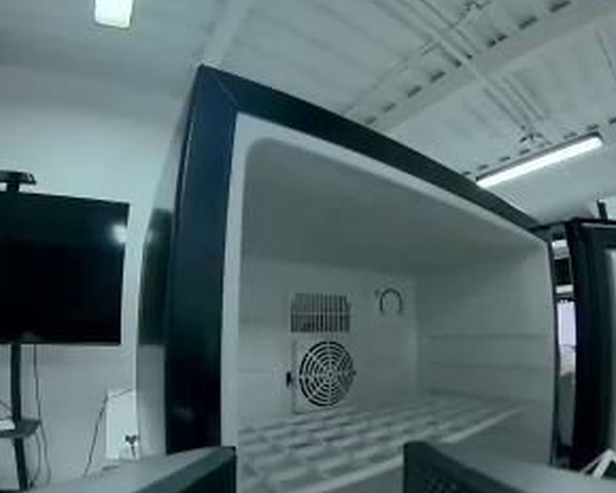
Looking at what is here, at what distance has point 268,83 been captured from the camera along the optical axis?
7.729 ft

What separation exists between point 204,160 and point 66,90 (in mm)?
2599

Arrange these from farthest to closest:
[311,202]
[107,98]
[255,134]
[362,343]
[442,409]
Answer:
[107,98], [362,343], [442,409], [311,202], [255,134]

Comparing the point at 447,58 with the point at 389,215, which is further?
the point at 447,58

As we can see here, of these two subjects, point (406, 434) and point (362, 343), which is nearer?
point (406, 434)

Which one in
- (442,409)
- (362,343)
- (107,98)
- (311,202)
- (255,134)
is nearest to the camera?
(255,134)

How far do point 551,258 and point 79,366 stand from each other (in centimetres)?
210.4

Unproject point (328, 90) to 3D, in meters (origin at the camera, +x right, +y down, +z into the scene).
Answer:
(0.153, -1.240, 2.441)

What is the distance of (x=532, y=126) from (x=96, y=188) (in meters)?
3.46

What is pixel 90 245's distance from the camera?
4.571 feet

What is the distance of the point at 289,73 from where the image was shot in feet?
7.39

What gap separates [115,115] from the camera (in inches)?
79.09

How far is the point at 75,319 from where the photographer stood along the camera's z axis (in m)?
1.29

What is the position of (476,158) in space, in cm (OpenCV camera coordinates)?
(179.9, -98.3, 319.1)

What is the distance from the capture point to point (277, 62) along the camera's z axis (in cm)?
215.4

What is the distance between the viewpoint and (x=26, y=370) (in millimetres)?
1360

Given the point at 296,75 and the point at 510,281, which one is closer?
the point at 510,281

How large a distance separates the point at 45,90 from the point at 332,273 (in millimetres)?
2550

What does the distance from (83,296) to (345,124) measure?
63.23 inches

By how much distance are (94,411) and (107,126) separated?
1826mm

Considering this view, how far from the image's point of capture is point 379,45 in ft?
6.50

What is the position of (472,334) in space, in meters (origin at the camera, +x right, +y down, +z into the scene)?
(0.221, 0.115, 0.389)

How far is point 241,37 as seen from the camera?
192.1cm
